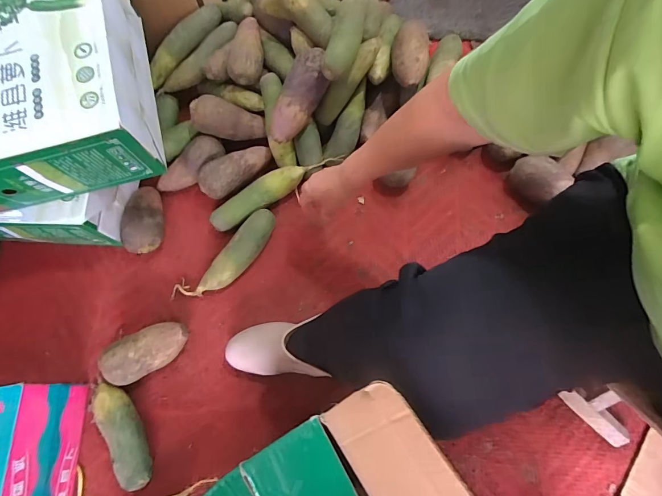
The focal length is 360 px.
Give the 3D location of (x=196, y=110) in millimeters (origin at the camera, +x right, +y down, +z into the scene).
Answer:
(-264, -272, 702)

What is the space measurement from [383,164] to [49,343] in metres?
0.702

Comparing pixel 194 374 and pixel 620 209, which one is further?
pixel 194 374

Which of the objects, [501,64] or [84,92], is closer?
[501,64]

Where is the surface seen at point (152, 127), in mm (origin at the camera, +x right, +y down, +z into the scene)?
(-312, -211, 623)

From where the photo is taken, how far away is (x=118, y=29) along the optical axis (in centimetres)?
58.1

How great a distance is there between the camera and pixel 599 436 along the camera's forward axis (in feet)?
1.884

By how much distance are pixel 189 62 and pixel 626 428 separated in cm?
109.4

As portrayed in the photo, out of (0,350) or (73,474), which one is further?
(0,350)

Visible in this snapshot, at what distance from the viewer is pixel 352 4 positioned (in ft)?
2.092

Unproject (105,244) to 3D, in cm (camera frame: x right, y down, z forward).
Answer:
(-45.4, -0.6, 71.9)

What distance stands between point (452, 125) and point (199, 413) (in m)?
0.600

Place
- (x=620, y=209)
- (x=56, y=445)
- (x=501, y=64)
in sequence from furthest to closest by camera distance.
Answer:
(x=56, y=445) > (x=620, y=209) > (x=501, y=64)

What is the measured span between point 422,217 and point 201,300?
1.530ft

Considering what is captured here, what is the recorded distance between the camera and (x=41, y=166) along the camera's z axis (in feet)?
1.701

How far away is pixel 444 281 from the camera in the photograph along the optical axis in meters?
0.279

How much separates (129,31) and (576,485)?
105.5cm

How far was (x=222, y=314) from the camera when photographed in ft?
2.210

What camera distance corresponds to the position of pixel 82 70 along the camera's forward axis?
1.689 ft

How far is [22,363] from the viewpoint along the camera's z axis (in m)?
0.661

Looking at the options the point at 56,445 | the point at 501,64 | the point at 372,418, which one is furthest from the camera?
the point at 56,445

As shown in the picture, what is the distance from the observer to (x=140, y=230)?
68.6 centimetres

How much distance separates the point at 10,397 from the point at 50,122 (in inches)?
15.67
